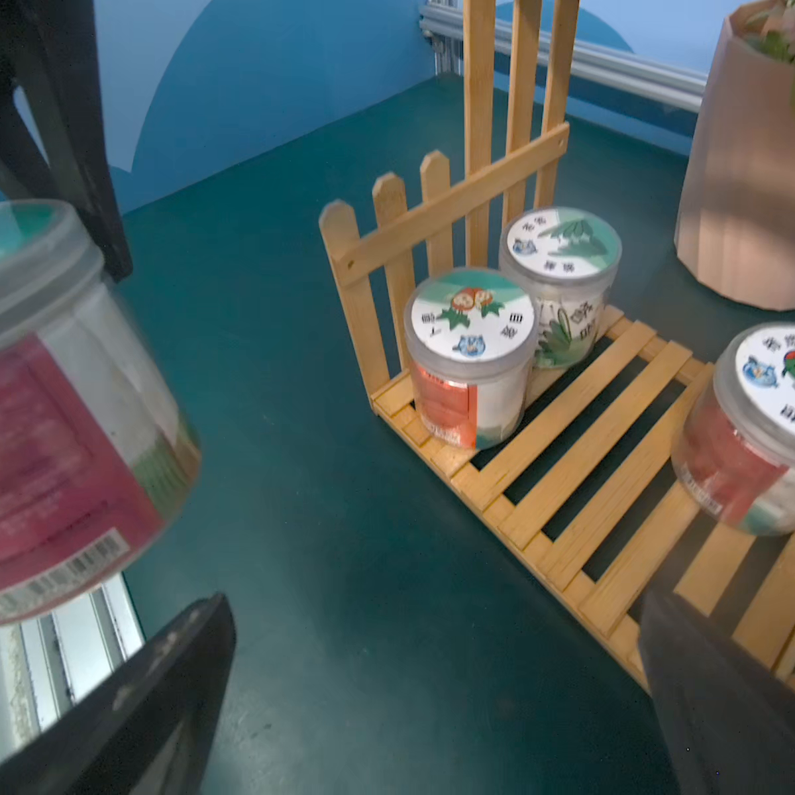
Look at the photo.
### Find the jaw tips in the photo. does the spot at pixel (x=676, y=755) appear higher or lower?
lower

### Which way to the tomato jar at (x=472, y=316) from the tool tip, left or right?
right

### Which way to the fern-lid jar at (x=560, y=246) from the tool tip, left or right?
right

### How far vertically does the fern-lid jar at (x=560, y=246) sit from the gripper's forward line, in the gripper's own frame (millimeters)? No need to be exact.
up by 21 mm

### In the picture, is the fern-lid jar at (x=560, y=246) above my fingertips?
yes

